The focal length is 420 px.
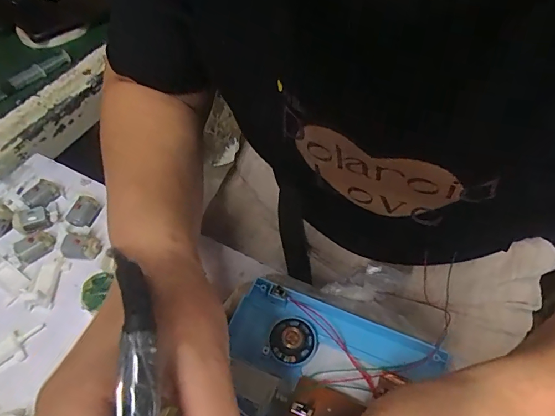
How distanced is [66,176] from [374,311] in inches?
12.46

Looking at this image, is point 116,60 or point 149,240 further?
point 116,60

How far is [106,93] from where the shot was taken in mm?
336

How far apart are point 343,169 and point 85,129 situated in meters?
0.36

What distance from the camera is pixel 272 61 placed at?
1.227ft

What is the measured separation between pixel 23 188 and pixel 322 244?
29.5cm

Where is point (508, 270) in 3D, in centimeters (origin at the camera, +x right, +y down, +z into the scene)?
(21.8, 5.9, 39.4)

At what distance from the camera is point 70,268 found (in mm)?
350

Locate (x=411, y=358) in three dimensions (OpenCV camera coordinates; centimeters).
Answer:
(8.6, 9.6, 26.6)

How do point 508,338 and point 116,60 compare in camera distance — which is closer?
point 116,60

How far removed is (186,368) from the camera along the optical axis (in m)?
0.16

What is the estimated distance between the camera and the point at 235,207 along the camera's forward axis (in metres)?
0.47

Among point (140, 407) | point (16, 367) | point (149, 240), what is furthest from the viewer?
point (16, 367)

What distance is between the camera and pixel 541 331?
0.24 metres

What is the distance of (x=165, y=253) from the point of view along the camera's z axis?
7.93 inches

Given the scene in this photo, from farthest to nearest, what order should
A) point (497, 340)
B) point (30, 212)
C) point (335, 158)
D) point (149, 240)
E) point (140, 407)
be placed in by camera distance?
point (497, 340)
point (30, 212)
point (335, 158)
point (149, 240)
point (140, 407)

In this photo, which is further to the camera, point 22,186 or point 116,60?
point 22,186

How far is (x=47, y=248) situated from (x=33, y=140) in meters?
0.14

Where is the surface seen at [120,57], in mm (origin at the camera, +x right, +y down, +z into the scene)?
(-123, -118, 327)

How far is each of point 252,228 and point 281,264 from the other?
0.161ft

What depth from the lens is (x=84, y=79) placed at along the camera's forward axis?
1.572 ft

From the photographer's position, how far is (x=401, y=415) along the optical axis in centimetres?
17.3

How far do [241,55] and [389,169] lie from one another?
0.621 ft
